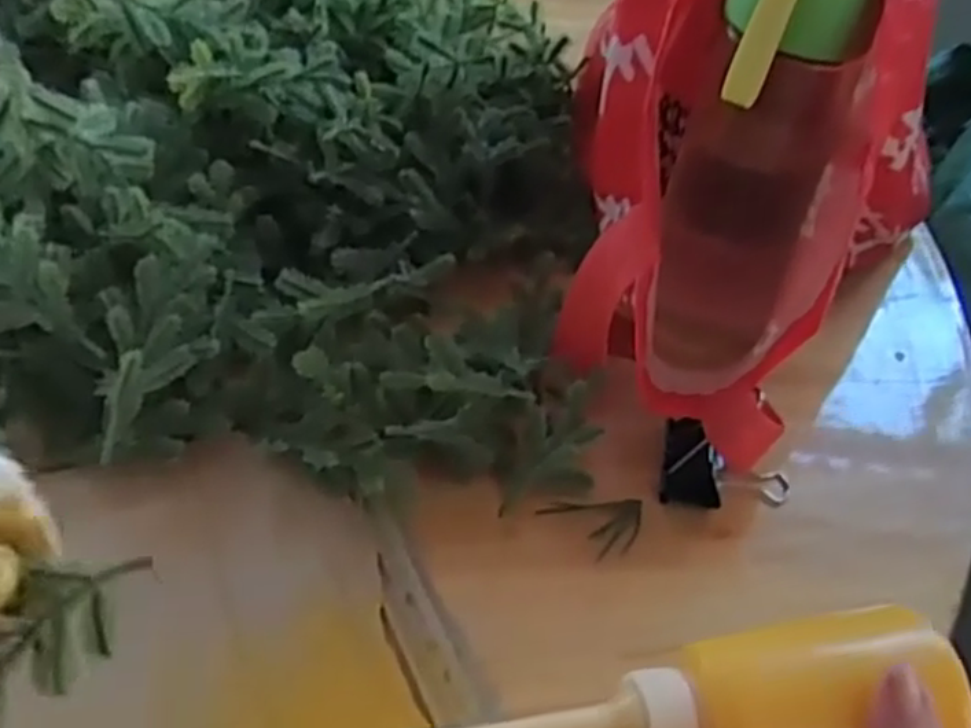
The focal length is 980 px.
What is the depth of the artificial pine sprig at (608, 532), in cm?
44.1
